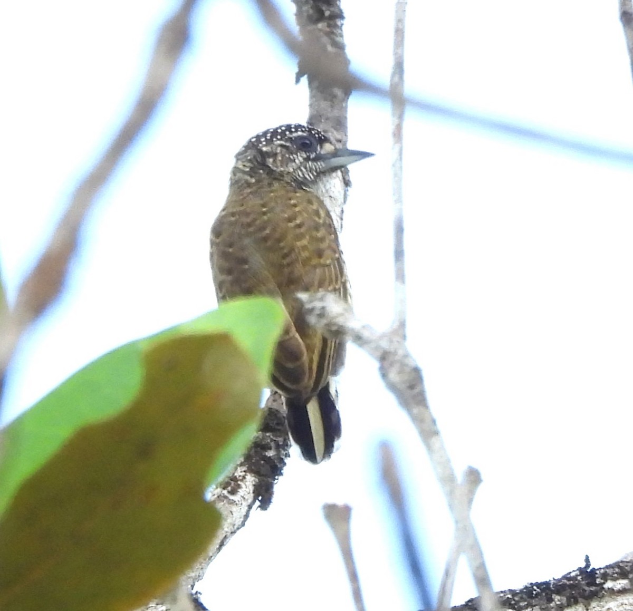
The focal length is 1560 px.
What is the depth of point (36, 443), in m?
0.20
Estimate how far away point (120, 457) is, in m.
0.20
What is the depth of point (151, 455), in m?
0.20
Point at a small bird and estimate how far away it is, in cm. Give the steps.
Position in the image: (287, 265)
Edge pixels: (271, 131), (312, 462)
Span in the image = √((312 − 271)² + (462 − 131)²) = 334 px
Real span ≈ 8.6 cm
Depth = focal length × real span / span in the image = 1560 × 8.6 / 334 = 40.2 cm
